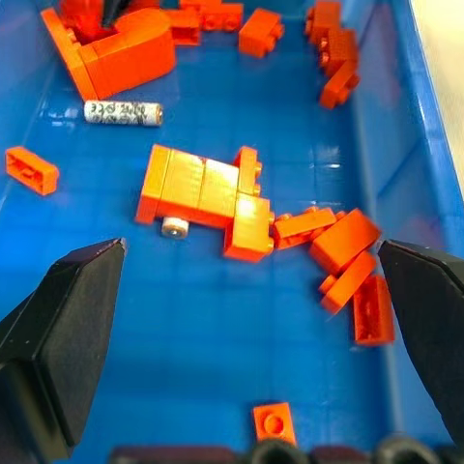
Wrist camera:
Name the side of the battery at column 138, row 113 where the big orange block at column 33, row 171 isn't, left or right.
Right

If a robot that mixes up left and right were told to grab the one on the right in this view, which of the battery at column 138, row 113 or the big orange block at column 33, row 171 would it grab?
The big orange block

